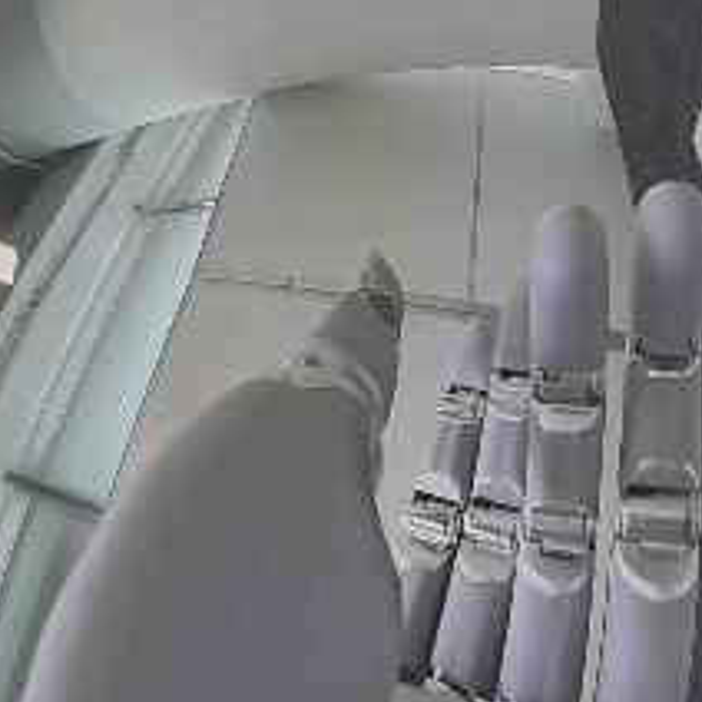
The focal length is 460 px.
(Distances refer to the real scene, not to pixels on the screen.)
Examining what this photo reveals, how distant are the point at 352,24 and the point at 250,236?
0.703 m

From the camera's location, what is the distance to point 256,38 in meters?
1.092

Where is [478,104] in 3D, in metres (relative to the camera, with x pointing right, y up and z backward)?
(0.449, 0.707, -1.508)

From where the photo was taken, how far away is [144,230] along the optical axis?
189.3 centimetres

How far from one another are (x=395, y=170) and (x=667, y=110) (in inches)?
46.97

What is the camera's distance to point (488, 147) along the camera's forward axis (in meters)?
1.404

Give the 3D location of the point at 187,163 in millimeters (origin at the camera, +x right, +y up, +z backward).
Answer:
(-764, 721, -2013)

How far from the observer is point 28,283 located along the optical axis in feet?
4.603

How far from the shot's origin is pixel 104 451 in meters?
1.380

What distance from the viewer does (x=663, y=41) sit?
0.311 m

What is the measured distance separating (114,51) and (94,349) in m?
0.903

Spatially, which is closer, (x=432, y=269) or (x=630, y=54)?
(x=630, y=54)

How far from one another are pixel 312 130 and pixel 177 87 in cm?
57.2

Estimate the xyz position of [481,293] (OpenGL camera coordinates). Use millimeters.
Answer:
(347, 127, -1181)

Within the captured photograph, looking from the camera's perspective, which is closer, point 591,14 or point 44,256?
point 591,14

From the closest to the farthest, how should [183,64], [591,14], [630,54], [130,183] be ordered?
1. [630,54]
2. [591,14]
3. [183,64]
4. [130,183]

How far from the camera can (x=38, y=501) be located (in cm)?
132.4

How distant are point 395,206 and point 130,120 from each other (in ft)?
3.072

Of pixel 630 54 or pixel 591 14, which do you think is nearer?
pixel 630 54

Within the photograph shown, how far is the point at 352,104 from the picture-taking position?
169.8 cm

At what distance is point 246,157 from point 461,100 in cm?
84.2

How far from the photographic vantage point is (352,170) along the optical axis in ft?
4.997

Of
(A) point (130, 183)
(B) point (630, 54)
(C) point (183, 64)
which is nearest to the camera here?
(B) point (630, 54)
